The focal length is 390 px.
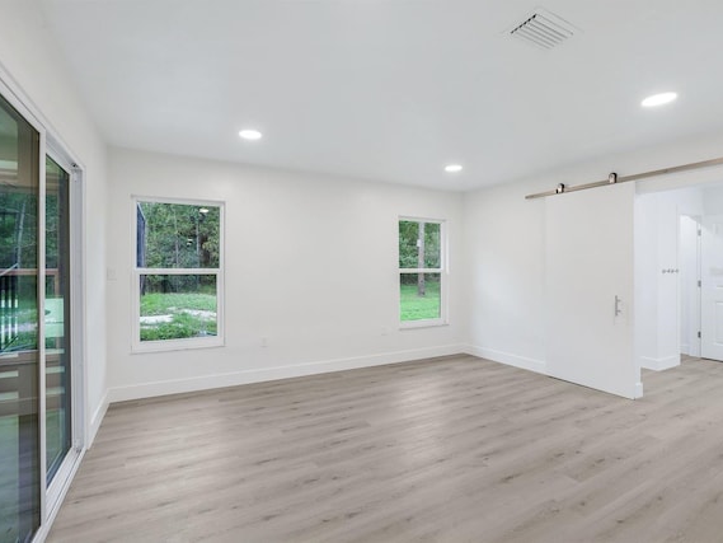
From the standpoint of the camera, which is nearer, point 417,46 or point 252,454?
point 417,46

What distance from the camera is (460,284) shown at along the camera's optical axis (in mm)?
6144

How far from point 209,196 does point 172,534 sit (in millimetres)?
3261

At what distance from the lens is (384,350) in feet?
17.8

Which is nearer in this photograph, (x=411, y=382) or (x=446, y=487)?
(x=446, y=487)

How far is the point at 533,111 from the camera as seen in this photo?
3057 millimetres

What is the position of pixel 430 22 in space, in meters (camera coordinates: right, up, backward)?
(0.34, 1.23, -1.94)

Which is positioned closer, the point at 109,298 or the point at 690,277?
the point at 109,298

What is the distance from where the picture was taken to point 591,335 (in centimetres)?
440

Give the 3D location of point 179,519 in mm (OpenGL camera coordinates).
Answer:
(-964, -1313, -2038)

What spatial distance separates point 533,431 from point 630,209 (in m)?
2.48

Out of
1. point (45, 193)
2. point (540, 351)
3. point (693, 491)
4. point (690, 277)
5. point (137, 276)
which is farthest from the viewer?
point (690, 277)

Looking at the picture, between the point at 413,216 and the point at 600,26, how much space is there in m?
3.80

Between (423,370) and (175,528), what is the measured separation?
3592 millimetres

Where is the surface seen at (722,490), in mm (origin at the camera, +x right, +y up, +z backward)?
(2151, -1305, -2389)

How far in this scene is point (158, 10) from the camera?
1821mm

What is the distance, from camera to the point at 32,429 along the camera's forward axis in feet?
6.00

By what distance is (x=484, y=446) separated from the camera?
293 centimetres

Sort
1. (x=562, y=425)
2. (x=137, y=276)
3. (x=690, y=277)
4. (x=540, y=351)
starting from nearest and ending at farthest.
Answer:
(x=562, y=425), (x=137, y=276), (x=540, y=351), (x=690, y=277)

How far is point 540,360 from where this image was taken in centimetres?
504

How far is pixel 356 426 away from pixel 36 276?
8.10ft

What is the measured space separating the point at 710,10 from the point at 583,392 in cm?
354

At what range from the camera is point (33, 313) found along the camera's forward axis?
184 centimetres
